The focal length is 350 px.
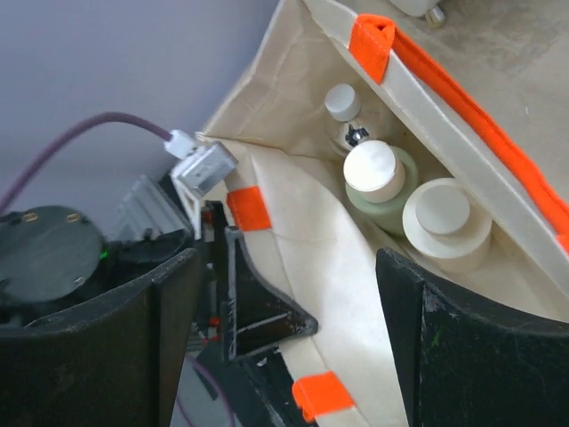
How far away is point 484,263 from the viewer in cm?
37.2

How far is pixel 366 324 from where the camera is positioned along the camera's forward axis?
0.285 m

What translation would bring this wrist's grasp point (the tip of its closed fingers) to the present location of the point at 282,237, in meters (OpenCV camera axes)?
(-0.006, 0.001, 0.158)

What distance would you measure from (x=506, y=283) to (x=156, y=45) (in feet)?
1.895

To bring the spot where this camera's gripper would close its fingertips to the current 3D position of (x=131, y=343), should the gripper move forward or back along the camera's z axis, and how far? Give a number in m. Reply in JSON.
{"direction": "back", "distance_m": 0.065}

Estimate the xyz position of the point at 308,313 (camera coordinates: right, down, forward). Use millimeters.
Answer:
(15, 79, 291)

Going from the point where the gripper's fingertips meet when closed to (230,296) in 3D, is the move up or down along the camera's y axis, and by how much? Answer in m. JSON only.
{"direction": "down", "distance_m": 0.040}

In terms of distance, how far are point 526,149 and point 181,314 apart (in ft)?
1.352

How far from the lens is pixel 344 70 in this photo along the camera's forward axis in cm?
32.5

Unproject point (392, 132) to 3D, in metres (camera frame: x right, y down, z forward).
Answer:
(0.106, -0.088, 0.361)

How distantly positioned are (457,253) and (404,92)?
0.139m

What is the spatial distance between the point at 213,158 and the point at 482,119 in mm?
179

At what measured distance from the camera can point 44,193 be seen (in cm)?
57.3

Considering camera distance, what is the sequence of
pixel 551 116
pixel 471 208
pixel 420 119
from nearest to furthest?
pixel 420 119, pixel 471 208, pixel 551 116

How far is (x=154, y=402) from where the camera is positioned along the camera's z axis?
0.098 metres

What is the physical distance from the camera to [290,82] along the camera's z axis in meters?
0.300

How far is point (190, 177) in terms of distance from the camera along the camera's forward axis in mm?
252

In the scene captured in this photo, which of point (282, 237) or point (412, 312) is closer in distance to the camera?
point (412, 312)

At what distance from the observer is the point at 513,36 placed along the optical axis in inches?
16.42

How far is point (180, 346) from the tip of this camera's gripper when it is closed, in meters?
0.055

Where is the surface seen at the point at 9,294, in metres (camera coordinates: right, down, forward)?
(-0.143, 0.039, 0.175)

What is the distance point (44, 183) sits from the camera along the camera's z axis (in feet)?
1.845

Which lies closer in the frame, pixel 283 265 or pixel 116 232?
pixel 283 265

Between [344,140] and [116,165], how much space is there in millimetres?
456

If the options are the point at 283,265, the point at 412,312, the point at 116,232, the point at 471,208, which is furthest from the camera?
the point at 116,232

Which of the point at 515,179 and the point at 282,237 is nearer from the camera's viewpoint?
the point at 515,179

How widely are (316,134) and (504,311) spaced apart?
32.5 centimetres
